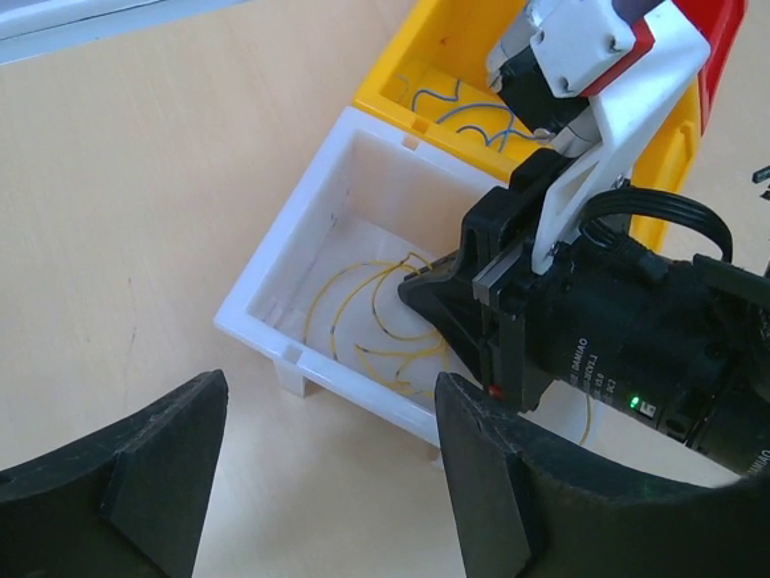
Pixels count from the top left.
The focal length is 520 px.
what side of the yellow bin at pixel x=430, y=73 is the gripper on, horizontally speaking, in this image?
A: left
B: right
A

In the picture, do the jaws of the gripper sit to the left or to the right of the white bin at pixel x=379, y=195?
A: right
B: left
B

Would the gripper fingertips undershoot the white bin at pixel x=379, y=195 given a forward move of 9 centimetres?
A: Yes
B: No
A

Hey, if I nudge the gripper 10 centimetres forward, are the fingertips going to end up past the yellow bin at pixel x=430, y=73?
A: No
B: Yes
A

